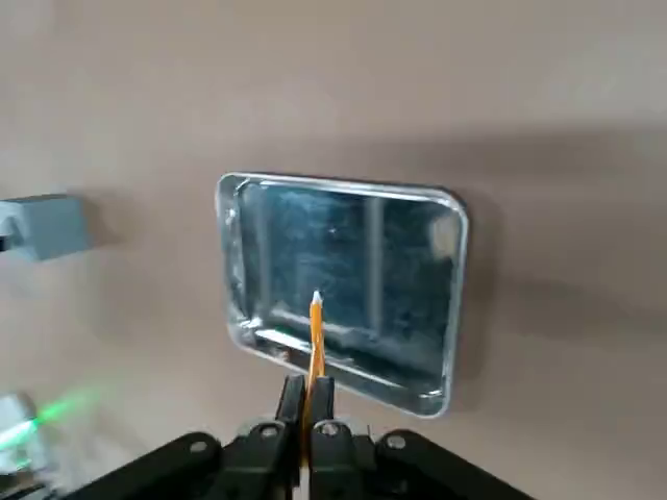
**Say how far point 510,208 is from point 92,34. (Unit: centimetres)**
54.9 centimeters

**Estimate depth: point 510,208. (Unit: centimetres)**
29.4 centimeters

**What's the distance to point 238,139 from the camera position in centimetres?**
42.2 centimeters

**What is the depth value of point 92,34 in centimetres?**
51.3 centimeters

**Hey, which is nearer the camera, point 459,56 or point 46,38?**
point 459,56

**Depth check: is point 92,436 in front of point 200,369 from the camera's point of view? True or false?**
false

